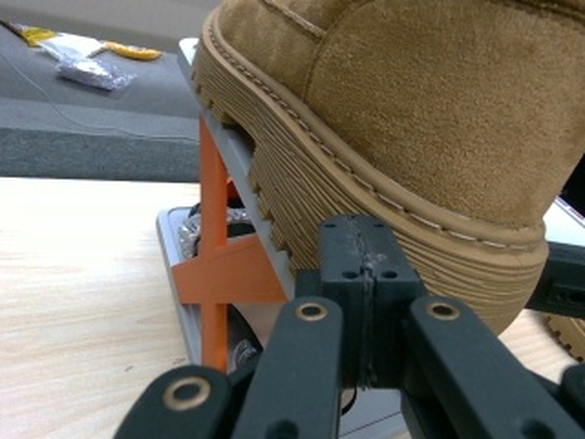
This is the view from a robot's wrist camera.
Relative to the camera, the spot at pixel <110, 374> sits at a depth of 0.270 m.
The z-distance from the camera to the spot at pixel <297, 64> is 0.151 m.
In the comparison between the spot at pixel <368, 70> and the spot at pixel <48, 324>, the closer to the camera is the spot at pixel <368, 70>.
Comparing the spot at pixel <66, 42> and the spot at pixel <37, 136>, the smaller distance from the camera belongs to the spot at pixel <37, 136>.
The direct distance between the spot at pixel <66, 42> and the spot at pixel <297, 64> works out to 2.121 m.
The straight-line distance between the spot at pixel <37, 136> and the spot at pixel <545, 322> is 1.537 m.
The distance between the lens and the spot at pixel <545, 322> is 0.449 m.
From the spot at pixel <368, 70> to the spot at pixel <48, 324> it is 0.275 m.
